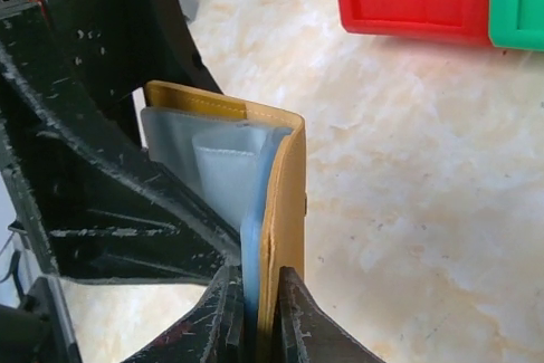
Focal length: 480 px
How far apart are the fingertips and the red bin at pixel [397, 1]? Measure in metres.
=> I estimate 0.22 metres.
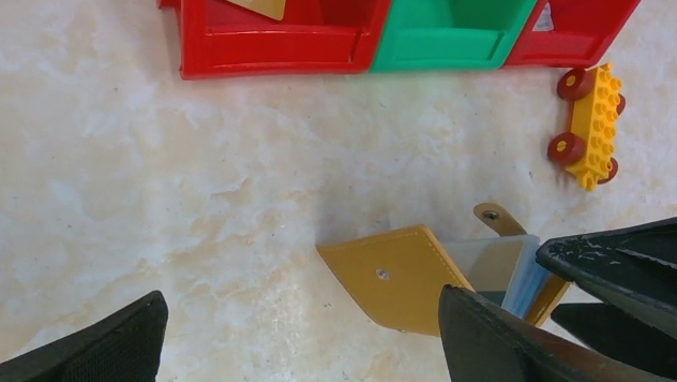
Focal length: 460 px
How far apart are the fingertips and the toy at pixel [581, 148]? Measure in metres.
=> I estimate 0.35 metres.
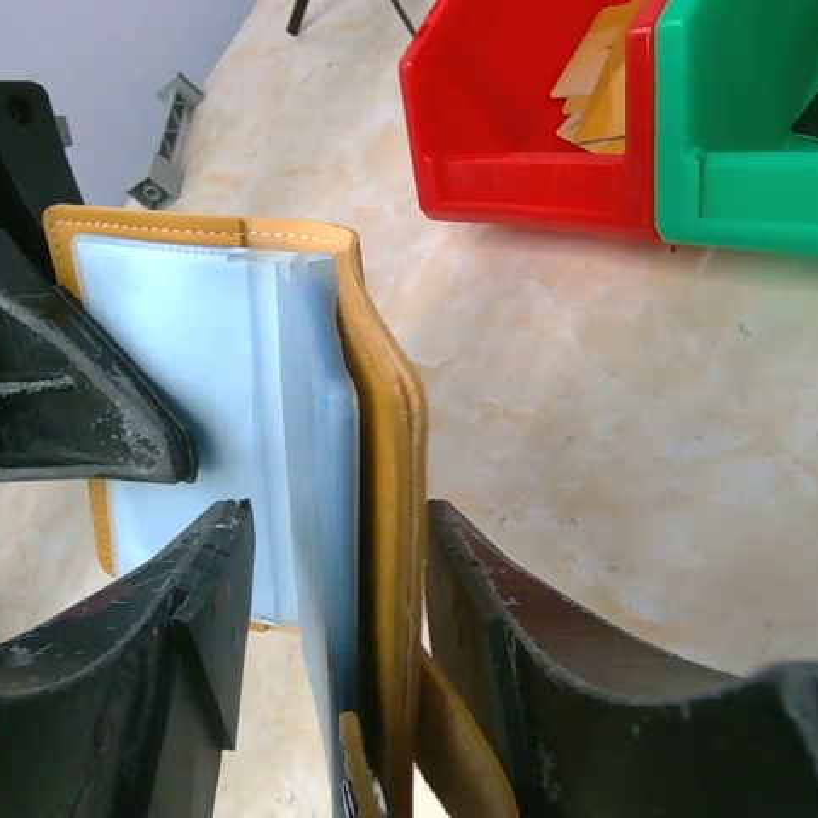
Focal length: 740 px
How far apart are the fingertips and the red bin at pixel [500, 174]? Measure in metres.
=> I estimate 0.20 metres.
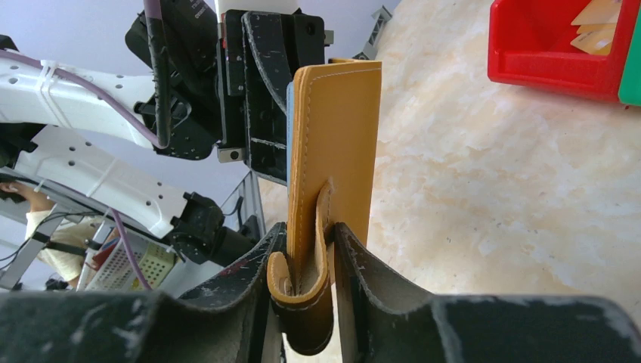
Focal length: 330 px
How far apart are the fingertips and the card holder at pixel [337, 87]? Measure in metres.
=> I estimate 0.06 metres.
